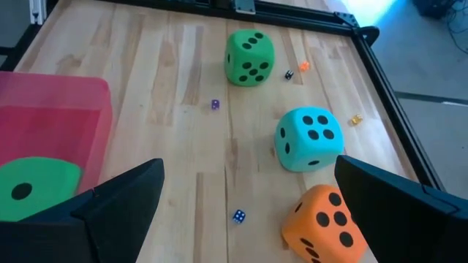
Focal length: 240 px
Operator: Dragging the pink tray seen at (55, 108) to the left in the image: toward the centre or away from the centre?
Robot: away from the centre
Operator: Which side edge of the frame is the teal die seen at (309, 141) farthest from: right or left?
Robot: left
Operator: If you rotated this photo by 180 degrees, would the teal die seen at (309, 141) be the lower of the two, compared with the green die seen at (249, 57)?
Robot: no
